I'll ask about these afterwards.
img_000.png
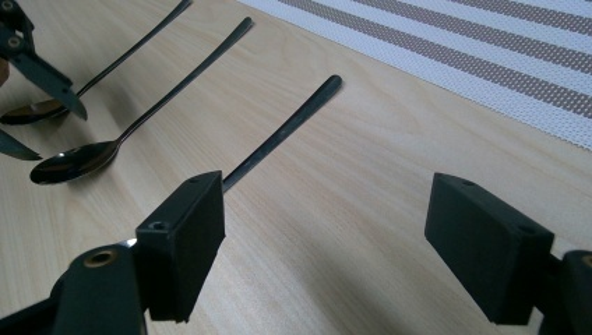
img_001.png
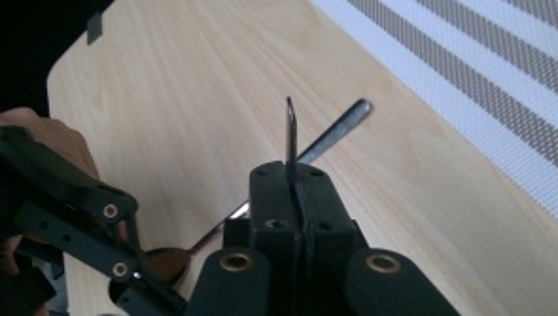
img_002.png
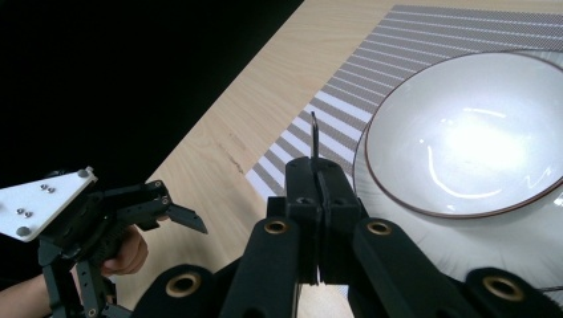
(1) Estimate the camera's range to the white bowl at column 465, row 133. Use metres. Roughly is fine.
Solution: 0.21 meters
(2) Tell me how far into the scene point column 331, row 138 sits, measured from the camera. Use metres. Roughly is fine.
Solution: 0.32 meters
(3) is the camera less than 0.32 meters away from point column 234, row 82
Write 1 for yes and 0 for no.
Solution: 0
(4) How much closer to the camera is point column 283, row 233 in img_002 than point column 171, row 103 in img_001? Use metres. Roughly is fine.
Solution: 0.25 meters
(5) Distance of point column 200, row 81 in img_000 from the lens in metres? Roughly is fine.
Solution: 0.22 meters
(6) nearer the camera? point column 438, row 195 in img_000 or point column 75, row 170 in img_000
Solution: point column 438, row 195 in img_000
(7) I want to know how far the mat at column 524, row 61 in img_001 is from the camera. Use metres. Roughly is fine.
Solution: 0.19 meters
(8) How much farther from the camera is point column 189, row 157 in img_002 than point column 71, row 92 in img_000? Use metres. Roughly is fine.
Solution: 0.31 meters
